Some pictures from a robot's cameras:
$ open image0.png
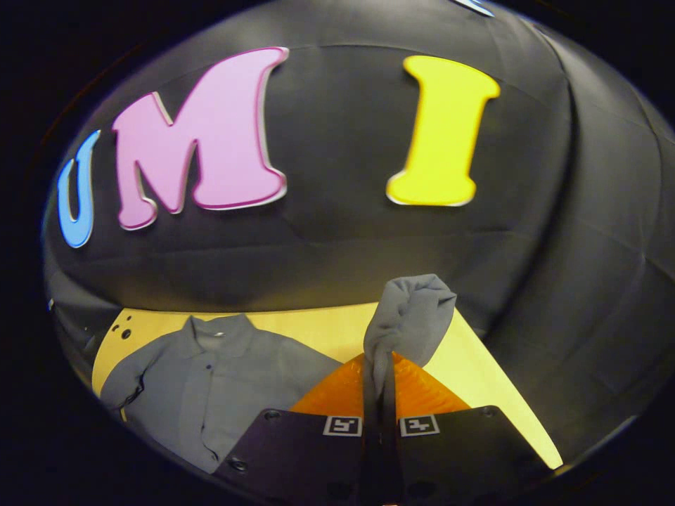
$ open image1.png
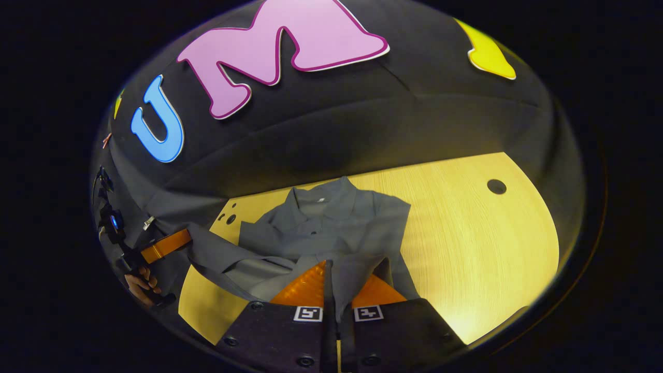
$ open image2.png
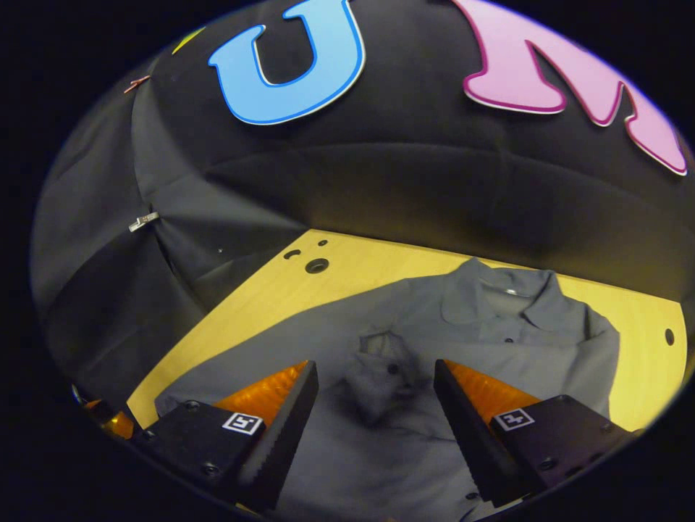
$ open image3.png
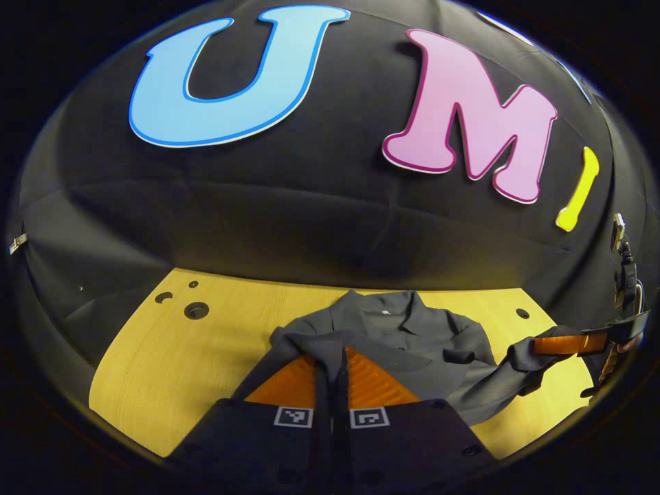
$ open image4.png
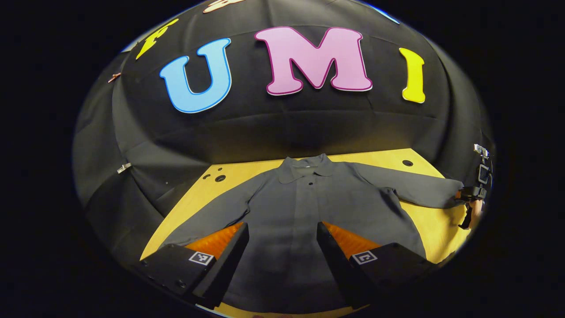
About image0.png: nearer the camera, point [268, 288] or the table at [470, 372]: table at [470, 372]
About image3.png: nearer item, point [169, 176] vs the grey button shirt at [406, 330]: point [169, 176]
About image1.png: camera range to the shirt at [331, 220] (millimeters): 370
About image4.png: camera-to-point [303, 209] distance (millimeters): 348
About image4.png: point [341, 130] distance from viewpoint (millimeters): 489
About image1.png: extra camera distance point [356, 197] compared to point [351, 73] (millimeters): 191
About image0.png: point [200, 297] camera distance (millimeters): 475
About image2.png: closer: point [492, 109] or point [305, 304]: point [492, 109]
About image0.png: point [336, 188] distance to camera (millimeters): 341
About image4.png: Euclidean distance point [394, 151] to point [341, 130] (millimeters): 347
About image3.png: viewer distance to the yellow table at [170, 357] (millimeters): 247
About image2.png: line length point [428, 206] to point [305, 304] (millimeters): 287
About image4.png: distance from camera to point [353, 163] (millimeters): 481
